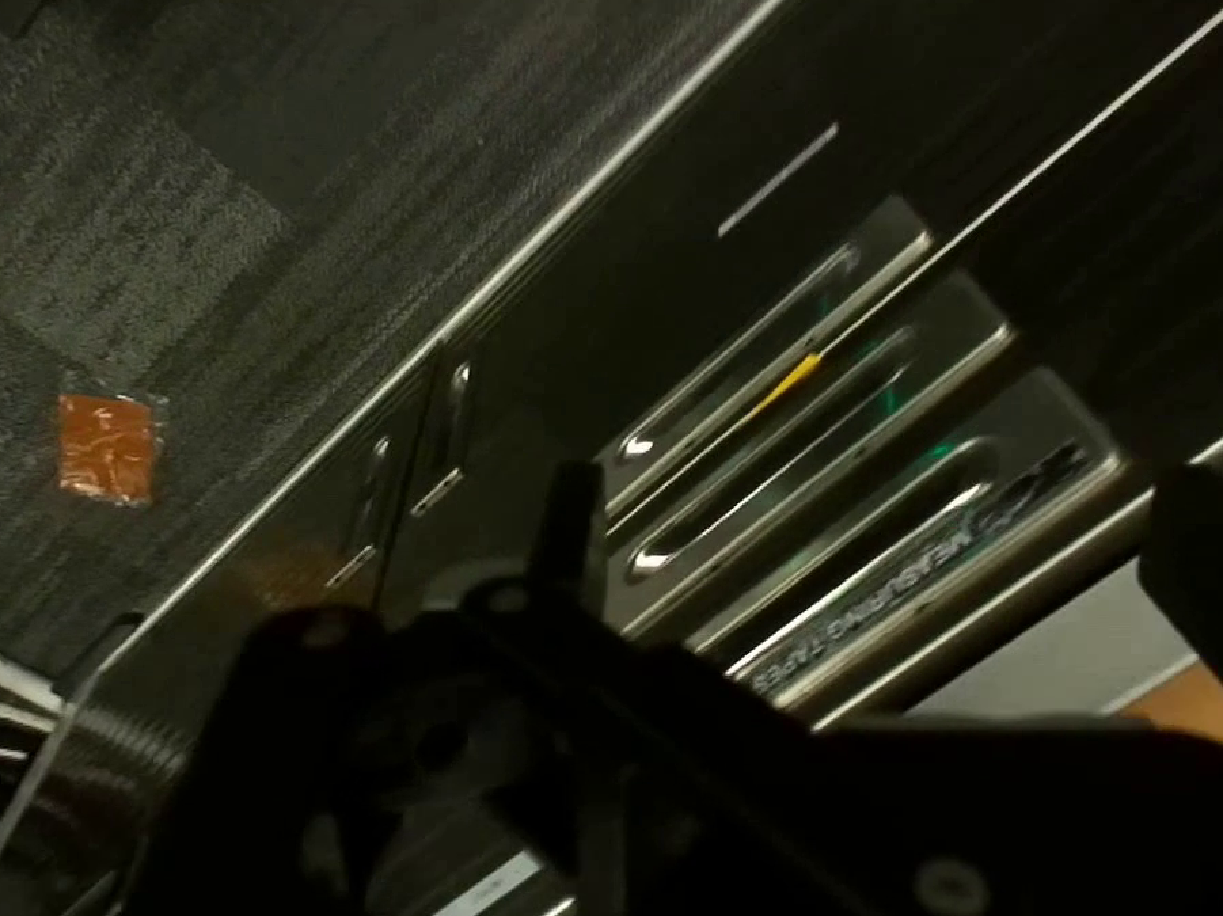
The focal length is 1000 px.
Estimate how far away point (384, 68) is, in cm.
108.9
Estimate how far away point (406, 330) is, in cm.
124.3
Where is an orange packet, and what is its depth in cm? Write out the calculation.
Position in the image: (105, 448)
Opposite edges: (60, 447), (156, 453)
Size in the image = sqrt((156 - 60)**2 + (453 - 447)**2) = 96 px
Real size ~ 11.7 cm
Distance = focal length * real size / size in the image = 1000 * 11.7 / 96 = 121.9 cm
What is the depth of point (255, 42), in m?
1.065
